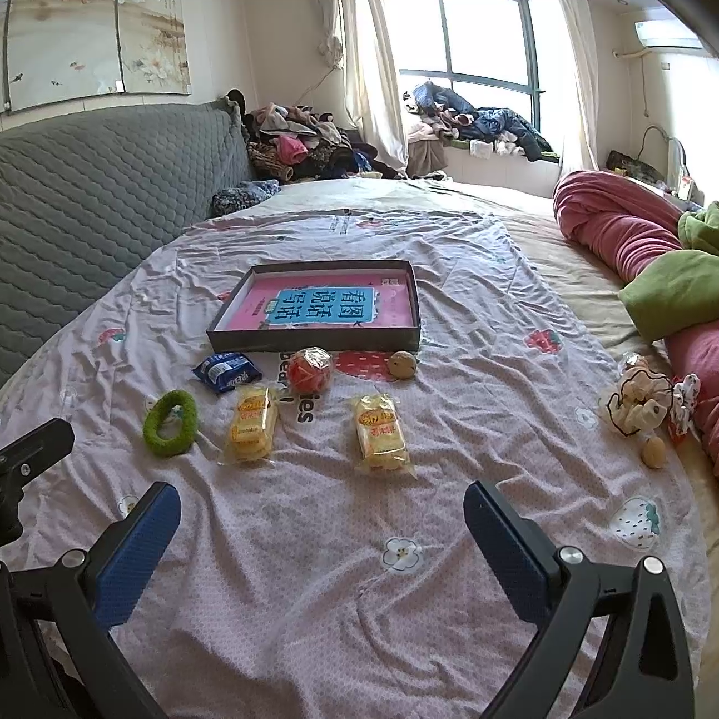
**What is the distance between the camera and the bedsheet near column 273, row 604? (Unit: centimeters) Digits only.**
21.4

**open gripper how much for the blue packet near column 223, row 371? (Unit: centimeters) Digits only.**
6.9

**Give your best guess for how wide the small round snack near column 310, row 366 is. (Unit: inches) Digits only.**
2.0

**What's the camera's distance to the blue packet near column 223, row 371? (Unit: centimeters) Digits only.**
41.3

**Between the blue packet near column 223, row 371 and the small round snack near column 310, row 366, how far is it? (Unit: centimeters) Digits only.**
12.3

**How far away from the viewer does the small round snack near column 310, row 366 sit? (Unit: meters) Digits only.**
0.360

